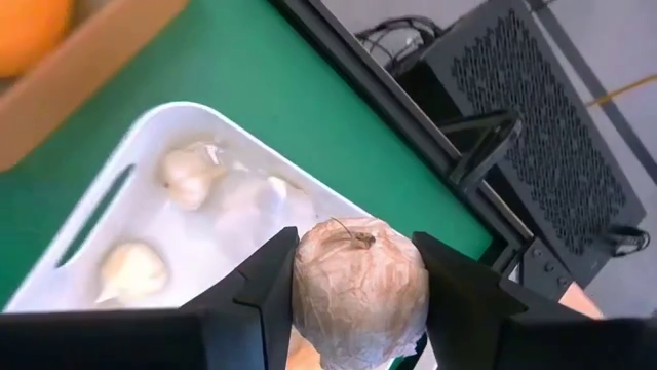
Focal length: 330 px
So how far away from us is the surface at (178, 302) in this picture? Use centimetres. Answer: around 21.4cm
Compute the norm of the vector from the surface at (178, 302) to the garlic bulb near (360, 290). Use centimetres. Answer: around 17.6cm
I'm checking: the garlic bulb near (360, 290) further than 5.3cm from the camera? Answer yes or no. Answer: yes
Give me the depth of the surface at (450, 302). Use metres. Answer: around 0.081m
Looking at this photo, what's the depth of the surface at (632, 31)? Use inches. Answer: around 59.1in
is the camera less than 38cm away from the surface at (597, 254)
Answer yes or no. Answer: no
